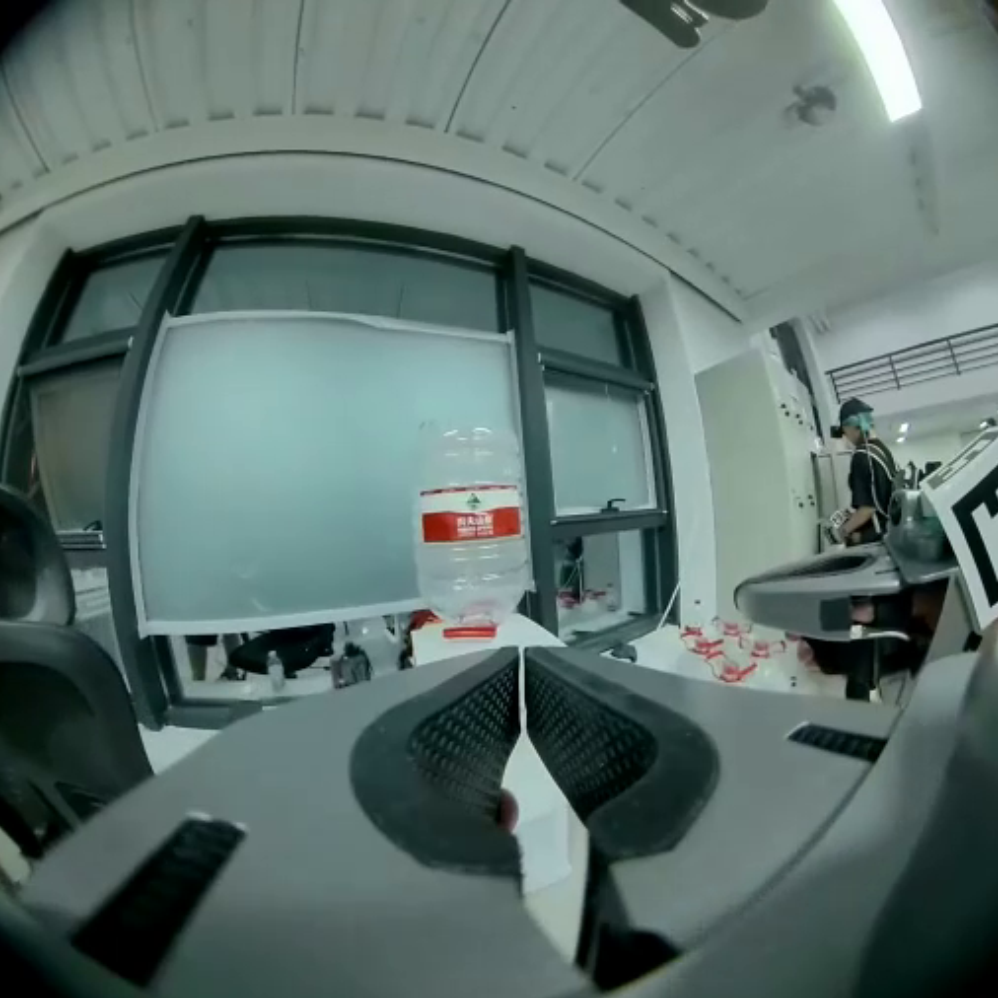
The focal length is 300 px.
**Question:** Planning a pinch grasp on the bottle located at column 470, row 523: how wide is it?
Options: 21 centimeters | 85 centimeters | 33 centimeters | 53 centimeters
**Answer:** 21 centimeters

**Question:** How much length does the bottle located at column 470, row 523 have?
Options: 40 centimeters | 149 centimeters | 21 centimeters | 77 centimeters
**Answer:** 40 centimeters

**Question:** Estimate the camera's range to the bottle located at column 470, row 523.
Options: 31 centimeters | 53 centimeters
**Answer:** 53 centimeters

